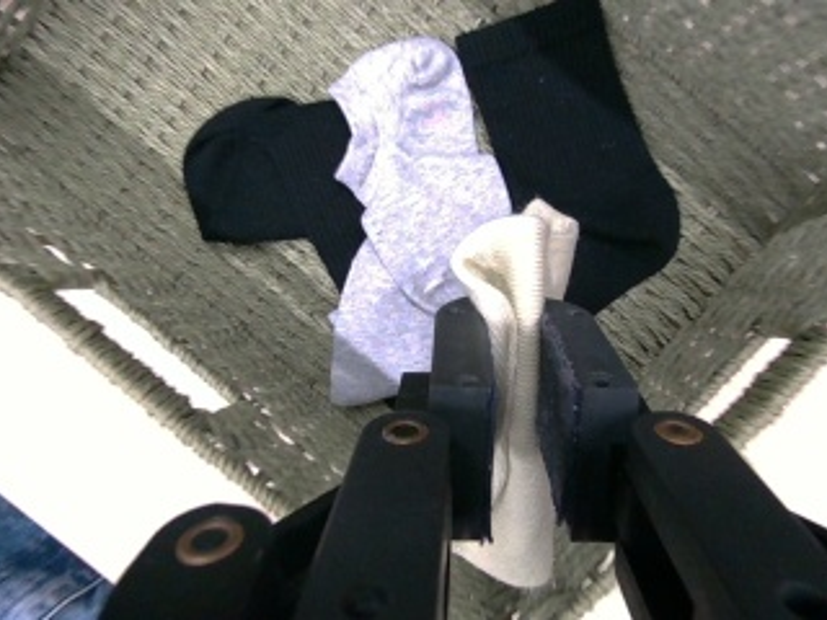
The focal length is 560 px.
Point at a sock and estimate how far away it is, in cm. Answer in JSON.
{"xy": [538, 60], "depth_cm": 28.0}
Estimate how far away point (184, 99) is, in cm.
29.8
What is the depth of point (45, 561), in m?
0.34
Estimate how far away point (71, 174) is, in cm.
30.5
